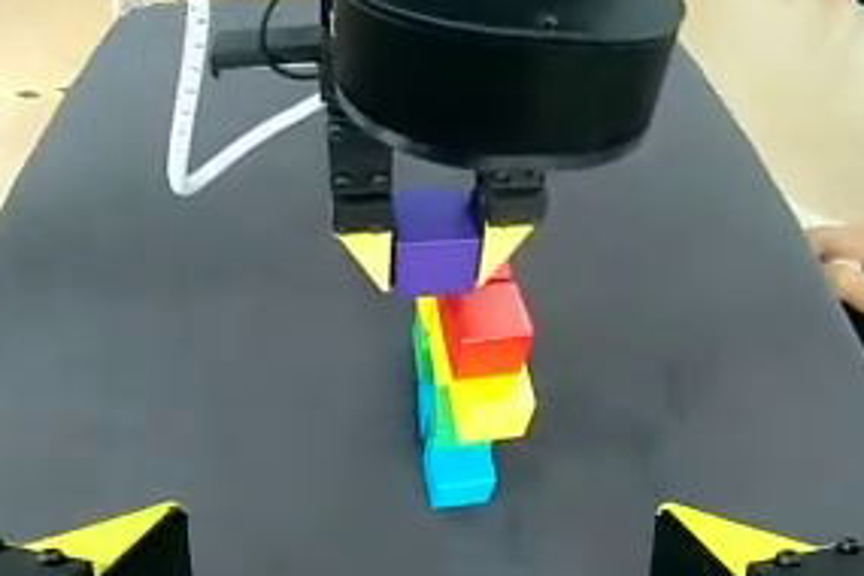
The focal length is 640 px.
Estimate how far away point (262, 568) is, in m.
0.291
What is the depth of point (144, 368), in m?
0.359
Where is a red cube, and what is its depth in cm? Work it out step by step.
Pixel: (489, 328)
Edge pixels: (448, 338), (528, 321)
Size in pixels = sqrt((528 - 448)^2 + (338 - 321)^2) = 82 px
Actual size: about 3.3 cm
Depth = focal length * actual size / size in pixels = 640 * 3.3 / 82 = 25.8 cm
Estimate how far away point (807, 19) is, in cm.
278.6
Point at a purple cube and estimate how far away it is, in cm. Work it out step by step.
Pixel: (435, 213)
Edge pixels: (438, 189), (438, 295)
Size in pixels = 295 - 189 = 106 px
Actual size: about 4.2 cm
Depth = focal length * actual size / size in pixels = 640 * 4.2 / 106 = 25.4 cm
